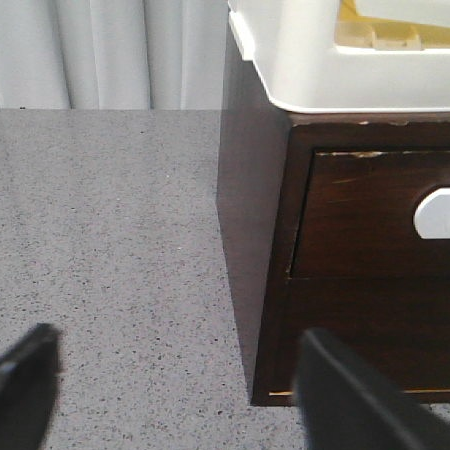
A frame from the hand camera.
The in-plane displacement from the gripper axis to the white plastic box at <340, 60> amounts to 7.0 centimetres right and 6.1 centimetres up.
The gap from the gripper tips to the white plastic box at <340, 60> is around 15.5 centimetres.
